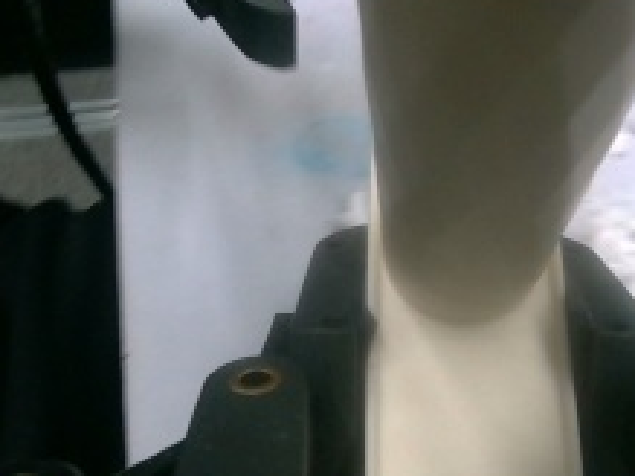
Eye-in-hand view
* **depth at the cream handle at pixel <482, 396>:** 8 centimetres
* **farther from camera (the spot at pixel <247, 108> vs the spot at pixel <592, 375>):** The spot at pixel <247, 108>
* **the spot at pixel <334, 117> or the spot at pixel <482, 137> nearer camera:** The spot at pixel <482, 137>
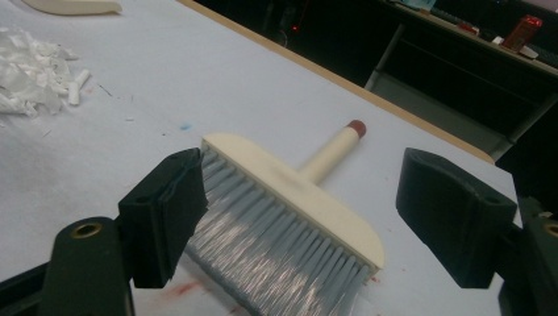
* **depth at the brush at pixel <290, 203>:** 20 centimetres
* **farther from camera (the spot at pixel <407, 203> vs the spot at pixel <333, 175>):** The spot at pixel <333, 175>
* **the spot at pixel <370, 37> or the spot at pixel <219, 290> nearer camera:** The spot at pixel <219, 290>
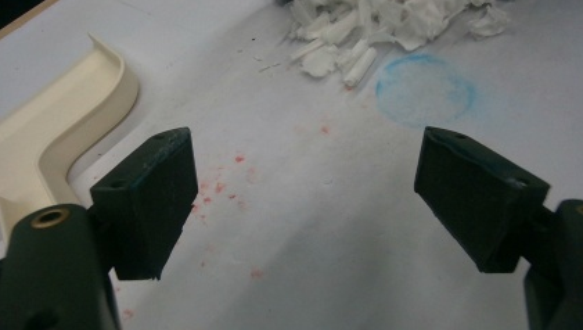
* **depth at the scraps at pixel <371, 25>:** 18 centimetres
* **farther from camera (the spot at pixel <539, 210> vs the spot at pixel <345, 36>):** The spot at pixel <345, 36>
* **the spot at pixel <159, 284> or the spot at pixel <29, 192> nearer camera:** The spot at pixel <159, 284>
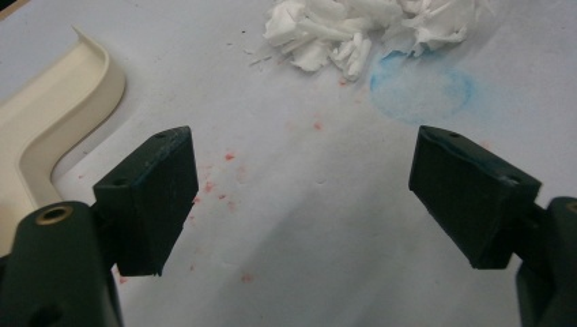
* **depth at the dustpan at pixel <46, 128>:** 16 centimetres
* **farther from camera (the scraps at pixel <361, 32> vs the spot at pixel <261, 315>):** The scraps at pixel <361, 32>
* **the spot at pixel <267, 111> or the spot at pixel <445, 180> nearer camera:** The spot at pixel <445, 180>
